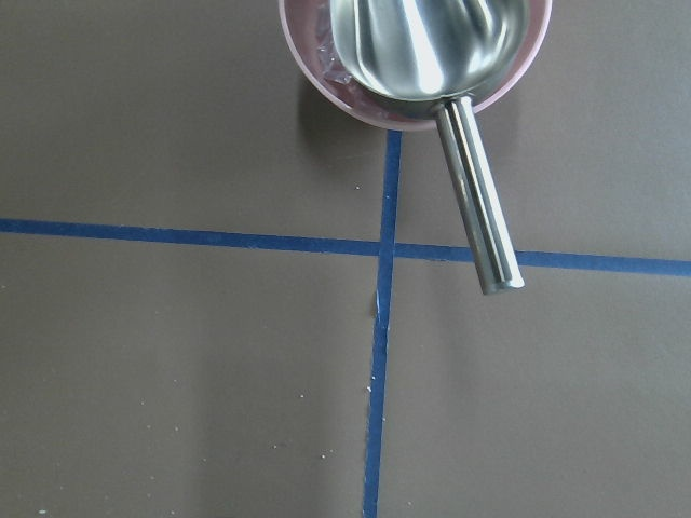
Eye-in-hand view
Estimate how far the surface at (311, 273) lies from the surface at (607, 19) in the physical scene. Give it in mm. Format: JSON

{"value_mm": 264}

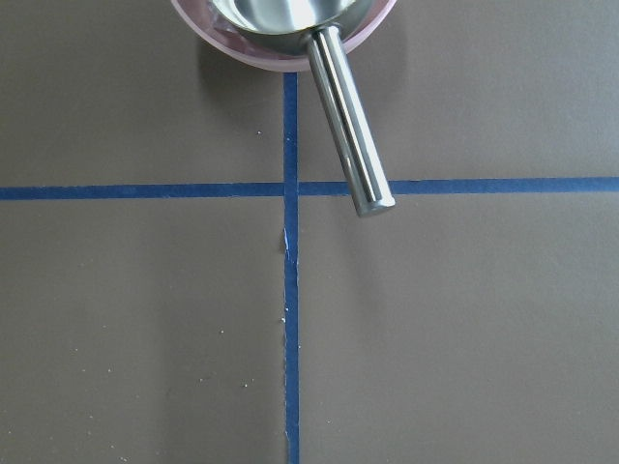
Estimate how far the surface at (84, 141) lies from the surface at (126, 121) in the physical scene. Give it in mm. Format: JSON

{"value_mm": 35}

